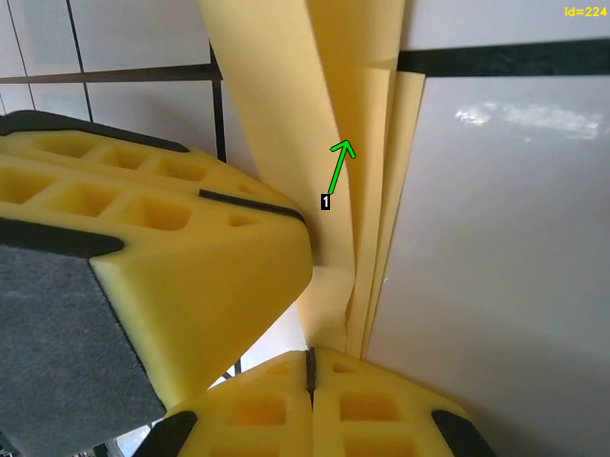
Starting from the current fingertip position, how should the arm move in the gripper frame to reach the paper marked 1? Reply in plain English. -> Move 0.5 centimetres to the right, 5.7 centimetres up and 0.2 centimetres back.
